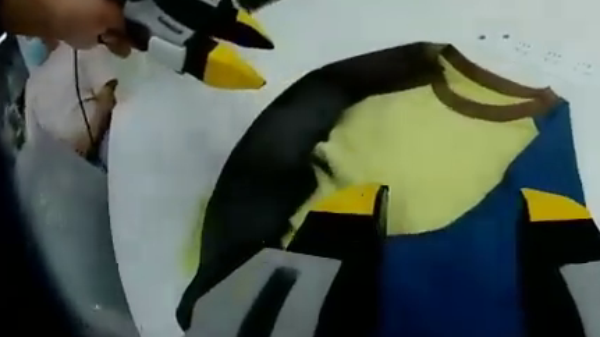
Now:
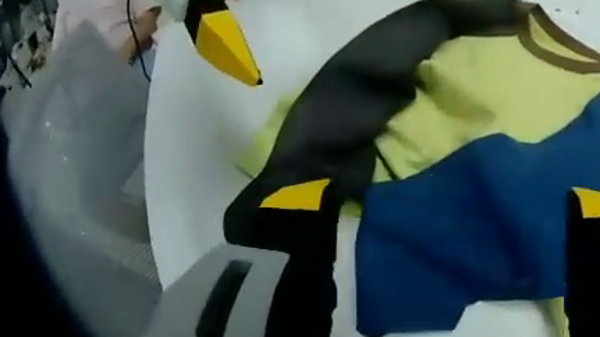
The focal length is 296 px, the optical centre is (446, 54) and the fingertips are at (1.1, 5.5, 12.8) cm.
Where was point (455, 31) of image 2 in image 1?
[356, 97]
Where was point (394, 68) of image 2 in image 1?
[287, 163]
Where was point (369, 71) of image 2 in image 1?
[262, 169]
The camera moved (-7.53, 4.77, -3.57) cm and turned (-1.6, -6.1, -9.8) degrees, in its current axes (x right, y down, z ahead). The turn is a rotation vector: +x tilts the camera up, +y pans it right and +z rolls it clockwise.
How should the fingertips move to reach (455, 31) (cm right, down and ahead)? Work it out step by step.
In image 1: (356, 97)
Lens distortion: small
Corrected for the turn = (356, 97) rotated by (1.6, 6.1, 9.8) degrees = (384, 75)
Parallax in x = 384 - 455 = -71 px
Pixels from centre = 384 - 446 = -62 px
Depth = (focal length × move right - pixels from centre × move ahead) / parallax = (296 × (-7.53) - (-62) × (-3.57)) / (-71) = (-2228.88 - 221.34) / (-71) = -2450.22 / (-71) = 34.5 cm
Right of the camera = (x - centre x) × depth / focal length = (455 - 446) × 34.5 / 296 = 1.0 cm
Down from the camera = (y - centre y) × depth / focal length = (31 - 54) × 34.5 / 296 = -2.7 cm
Offset = (right, down, depth) - fingertips = (1.0, -2.7, 34.5) - (1.1, 5.5, 12.8) = (-0.1, -8.2, 21.7) cm
Between the fingers? no
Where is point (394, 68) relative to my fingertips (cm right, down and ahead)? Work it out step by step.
In image 1: (287, 163)
Lens distortion: too large to triangulate
Estimated depth ≈ 26.0 cm
Right of the camera = (x - centre x) × depth / focal length = (394 - 446) × 26.0 / 296 = -4.6 cm
Down from the camera = (y - centre y) × depth / focal length = (68 - 54) × 26.0 / 296 = 1.2 cm
Offset = (right, down, depth) - fingertips = (-4.6, 1.2, 26.0) - (1.1, 5.5, 12.8) = (-5.7, -4.3, 13.2) cm
Between the fingers? no
